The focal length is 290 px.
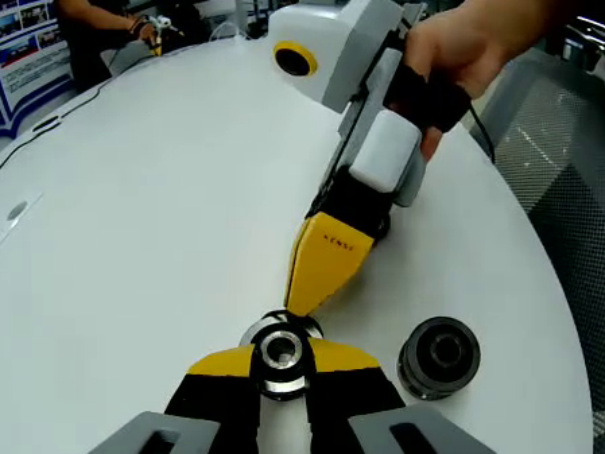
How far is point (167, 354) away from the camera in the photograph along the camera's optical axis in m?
0.136

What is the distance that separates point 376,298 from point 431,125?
0.114 m

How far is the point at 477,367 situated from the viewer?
0.108m

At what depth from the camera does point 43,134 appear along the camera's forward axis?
48.3 cm

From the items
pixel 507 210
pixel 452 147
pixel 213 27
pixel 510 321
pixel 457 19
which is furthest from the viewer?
pixel 213 27

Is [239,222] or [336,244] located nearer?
[336,244]

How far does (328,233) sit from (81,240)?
22.6 centimetres

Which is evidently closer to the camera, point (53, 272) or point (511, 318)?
point (511, 318)

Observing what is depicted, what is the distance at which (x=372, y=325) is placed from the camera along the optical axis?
0.150m

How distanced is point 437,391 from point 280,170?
220mm

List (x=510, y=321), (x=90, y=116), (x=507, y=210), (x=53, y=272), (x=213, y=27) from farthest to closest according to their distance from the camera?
(x=213, y=27), (x=90, y=116), (x=507, y=210), (x=53, y=272), (x=510, y=321)

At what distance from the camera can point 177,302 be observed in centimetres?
16.2

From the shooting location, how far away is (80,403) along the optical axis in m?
0.104

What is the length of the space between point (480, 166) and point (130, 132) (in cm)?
48.6

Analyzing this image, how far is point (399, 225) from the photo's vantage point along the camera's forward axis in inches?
8.11

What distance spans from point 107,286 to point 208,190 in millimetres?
123

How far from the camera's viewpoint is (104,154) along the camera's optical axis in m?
0.328

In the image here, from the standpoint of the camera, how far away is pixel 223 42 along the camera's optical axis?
3.965ft

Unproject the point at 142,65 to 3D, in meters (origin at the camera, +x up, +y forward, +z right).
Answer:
(0.754, 1.019, -0.733)

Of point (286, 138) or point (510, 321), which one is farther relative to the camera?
point (286, 138)

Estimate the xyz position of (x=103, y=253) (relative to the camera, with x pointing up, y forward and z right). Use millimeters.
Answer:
(-24, 191, -161)

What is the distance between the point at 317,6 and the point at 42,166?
0.504m

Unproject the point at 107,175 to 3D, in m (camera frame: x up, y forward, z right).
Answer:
(0.060, 0.280, -0.233)
